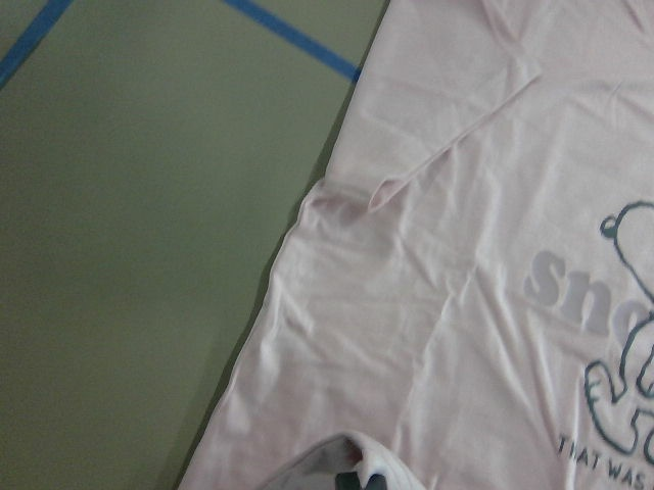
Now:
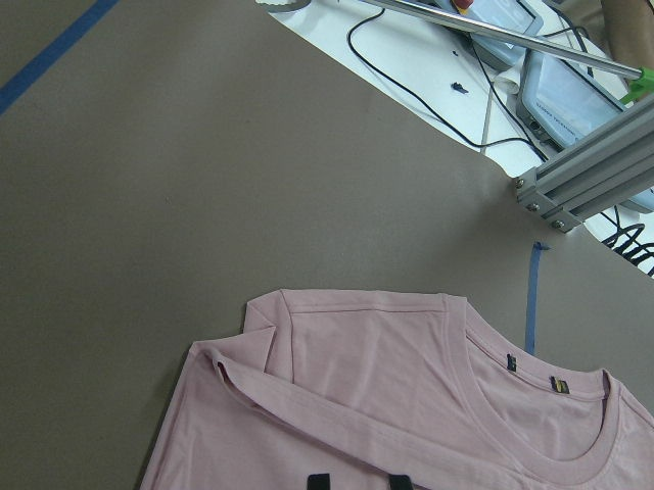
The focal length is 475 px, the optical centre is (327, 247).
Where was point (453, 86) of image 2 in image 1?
out of view
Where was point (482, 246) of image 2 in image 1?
out of view
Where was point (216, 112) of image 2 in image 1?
out of view
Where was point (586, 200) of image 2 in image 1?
out of view
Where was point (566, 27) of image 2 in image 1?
out of view
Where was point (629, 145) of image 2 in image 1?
out of view
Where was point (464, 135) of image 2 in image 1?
out of view
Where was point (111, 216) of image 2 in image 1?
out of view
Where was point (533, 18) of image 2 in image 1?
out of view
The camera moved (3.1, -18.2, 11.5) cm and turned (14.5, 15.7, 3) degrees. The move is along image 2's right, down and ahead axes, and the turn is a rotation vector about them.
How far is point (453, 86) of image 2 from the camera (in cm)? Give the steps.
Match in image 1: out of view, so can't triangulate
Depth by eye ≈ 68.1 cm
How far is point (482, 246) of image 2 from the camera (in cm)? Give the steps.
Match in image 1: out of view, so can't triangulate
Depth by eye ≈ 40.7 cm
